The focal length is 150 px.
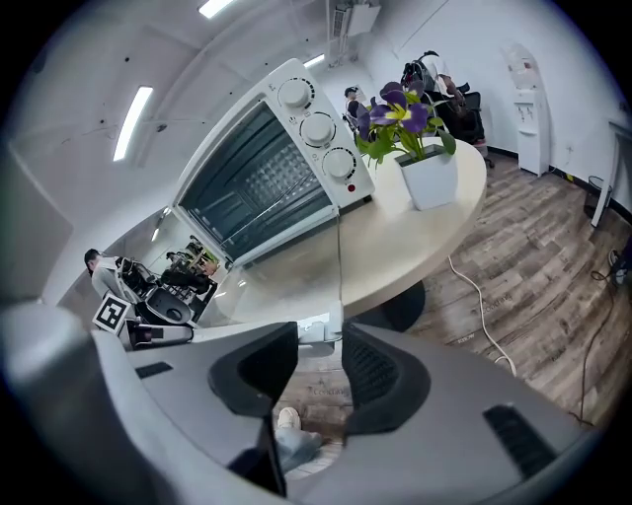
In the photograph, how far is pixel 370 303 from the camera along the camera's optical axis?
0.463 feet

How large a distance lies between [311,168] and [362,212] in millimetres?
118

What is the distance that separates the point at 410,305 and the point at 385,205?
71.3cm

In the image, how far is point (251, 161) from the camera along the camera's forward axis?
10.41 inches

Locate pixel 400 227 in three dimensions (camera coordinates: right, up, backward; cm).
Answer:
(10.4, 2.9, -17.8)

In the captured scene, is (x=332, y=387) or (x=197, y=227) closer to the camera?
(x=197, y=227)

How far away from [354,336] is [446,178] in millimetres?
190

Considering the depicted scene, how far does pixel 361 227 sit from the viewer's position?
0.227 m

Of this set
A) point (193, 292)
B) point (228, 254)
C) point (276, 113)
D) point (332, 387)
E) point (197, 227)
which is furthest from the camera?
point (193, 292)

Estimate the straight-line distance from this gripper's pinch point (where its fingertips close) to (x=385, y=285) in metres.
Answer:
0.077

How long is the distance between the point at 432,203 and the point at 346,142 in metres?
0.151

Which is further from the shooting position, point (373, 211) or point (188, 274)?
point (188, 274)

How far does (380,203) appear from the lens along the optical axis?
0.811 ft

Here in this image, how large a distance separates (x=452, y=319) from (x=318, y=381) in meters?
0.798

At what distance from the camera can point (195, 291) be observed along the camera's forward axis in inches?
88.31

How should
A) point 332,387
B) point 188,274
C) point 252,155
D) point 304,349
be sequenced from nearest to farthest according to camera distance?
point 304,349
point 252,155
point 332,387
point 188,274

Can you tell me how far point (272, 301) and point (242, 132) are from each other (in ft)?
0.989

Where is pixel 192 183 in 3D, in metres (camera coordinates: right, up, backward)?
(-0.282, 0.146, -0.255)

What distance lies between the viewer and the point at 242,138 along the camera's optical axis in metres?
0.233

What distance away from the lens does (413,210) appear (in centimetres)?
18.6

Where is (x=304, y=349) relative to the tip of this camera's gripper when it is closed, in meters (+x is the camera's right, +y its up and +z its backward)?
(-0.005, -0.027, 0.000)

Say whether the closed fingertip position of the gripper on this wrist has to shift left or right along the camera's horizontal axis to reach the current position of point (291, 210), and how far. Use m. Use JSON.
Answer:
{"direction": "left", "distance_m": 0.050}

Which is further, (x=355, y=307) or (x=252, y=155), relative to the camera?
(x=252, y=155)

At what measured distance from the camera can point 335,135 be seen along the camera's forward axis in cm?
19.0

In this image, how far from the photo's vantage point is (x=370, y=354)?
69mm

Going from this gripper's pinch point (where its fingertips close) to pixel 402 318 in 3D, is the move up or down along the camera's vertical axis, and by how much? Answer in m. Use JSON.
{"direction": "down", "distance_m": 0.305}

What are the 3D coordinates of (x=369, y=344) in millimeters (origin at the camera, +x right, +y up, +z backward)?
(27, -50, -70)
